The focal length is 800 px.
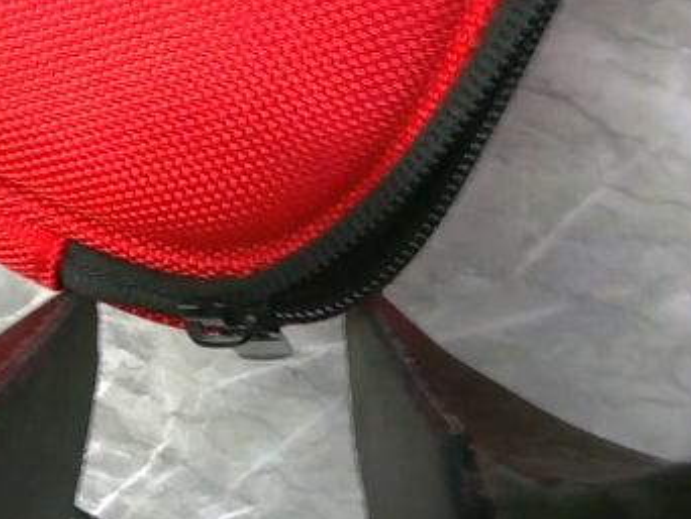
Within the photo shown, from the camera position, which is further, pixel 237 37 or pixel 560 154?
pixel 560 154

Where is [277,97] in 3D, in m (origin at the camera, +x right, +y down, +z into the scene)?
(-0.010, -0.023, 0.111)

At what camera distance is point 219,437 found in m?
0.223

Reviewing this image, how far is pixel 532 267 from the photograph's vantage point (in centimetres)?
20.9

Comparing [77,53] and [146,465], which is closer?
[77,53]

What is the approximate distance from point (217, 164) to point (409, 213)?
29mm

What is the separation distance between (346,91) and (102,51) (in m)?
0.036

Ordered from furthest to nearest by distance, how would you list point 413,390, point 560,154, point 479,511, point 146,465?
point 146,465 > point 560,154 > point 413,390 > point 479,511

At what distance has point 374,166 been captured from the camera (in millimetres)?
115

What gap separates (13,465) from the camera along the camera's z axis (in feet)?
0.299

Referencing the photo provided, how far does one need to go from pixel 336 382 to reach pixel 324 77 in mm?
122

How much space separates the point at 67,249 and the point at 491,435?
7.4cm

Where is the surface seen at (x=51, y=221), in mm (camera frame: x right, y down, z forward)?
(-46, -6, 120)

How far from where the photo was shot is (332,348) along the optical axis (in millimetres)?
216

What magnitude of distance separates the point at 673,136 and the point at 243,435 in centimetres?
13.5

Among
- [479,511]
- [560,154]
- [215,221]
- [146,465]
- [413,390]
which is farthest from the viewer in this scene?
[146,465]

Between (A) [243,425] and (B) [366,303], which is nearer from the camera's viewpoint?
(B) [366,303]

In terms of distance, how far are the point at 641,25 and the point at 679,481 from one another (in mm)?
176

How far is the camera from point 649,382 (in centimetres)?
21.5

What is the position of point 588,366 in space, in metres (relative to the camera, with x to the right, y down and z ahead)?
(0.062, 0.027, 0.214)

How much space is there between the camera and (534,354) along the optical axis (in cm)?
21.4

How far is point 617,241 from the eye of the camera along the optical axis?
20.7 centimetres

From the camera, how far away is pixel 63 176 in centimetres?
11.6
